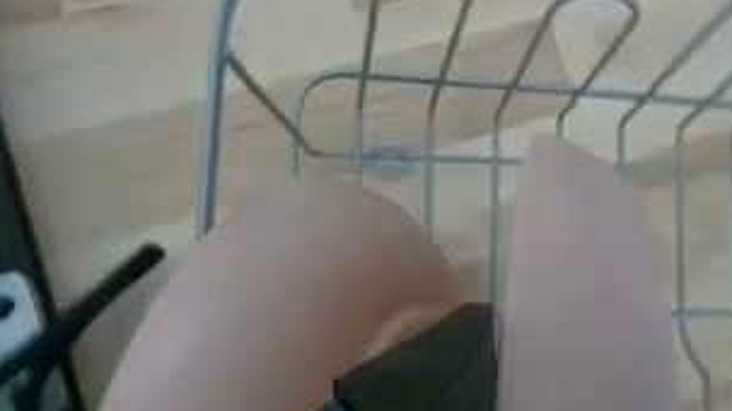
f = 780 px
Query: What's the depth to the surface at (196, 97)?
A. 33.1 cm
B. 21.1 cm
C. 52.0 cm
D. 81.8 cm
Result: A
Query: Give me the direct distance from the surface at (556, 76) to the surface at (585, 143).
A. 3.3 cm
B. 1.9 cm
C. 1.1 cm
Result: A
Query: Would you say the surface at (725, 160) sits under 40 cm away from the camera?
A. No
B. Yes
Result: B
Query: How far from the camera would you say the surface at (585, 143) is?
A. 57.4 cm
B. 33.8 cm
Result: B
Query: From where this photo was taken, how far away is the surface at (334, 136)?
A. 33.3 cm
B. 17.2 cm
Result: A
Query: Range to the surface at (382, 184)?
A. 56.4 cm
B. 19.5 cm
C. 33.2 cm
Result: C
